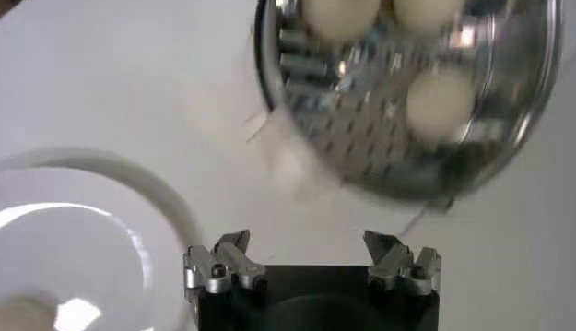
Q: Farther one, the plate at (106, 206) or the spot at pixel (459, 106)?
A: plate at (106, 206)
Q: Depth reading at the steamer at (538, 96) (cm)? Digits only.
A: 29.5
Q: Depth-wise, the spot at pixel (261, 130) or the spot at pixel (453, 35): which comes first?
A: spot at pixel (453, 35)
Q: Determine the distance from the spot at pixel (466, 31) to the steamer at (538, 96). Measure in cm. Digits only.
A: 10.8
